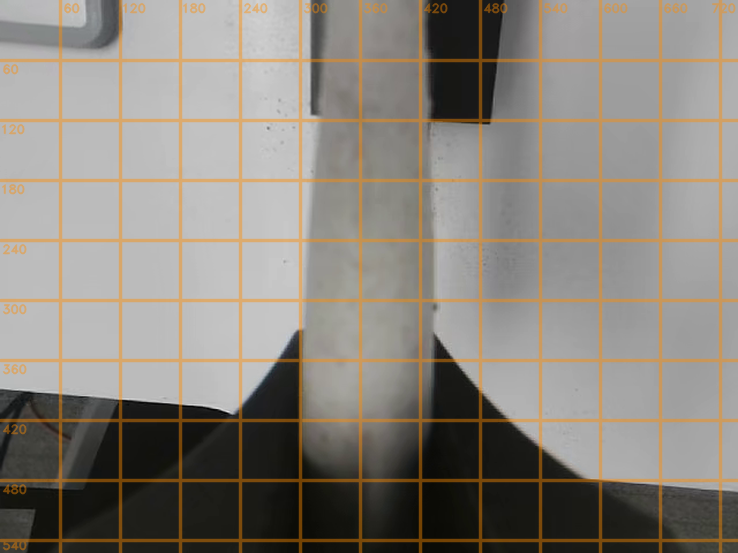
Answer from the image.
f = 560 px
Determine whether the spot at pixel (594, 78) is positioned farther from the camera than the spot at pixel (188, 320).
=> no
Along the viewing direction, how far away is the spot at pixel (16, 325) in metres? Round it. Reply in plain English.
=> About 0.30 meters from the camera.
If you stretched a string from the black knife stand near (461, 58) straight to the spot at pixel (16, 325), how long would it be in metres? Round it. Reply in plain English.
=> About 0.26 meters, straight-line.
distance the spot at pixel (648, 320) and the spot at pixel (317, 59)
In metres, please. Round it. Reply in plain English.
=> It comes to 0.20 meters.
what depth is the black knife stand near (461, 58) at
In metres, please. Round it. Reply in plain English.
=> Looks like 0.24 meters.
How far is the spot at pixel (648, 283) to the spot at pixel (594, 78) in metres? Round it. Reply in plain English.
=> I get 0.10 meters.
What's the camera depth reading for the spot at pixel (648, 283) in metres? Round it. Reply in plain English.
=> It's about 0.27 meters away.
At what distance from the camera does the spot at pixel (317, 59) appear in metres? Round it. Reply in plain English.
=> About 0.24 meters.
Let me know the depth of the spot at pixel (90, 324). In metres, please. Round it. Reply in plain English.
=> The camera is 0.30 meters from the spot at pixel (90, 324).
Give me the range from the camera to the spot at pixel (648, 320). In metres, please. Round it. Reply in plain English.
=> The depth is 0.28 meters.
